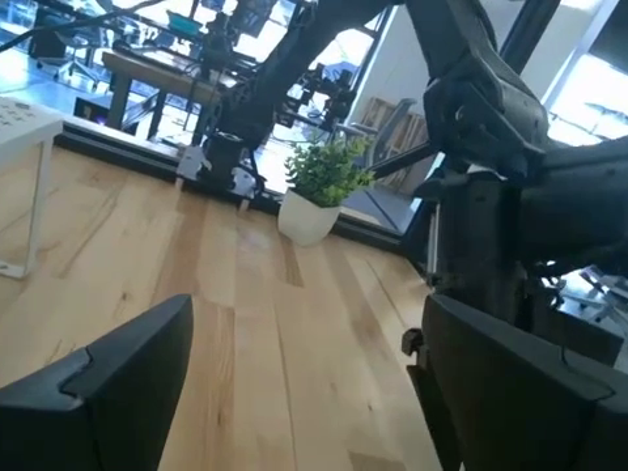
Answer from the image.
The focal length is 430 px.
How far back from the lens is the spot at pixel 68,191? A rough figure will do.
48 centimetres.
What's the depth to the spot at pixel 463,25? A rough figure will do.
33 centimetres.
Distance of the spot at pixel 436,191 from the lens? A rough figure will do.
31 centimetres.
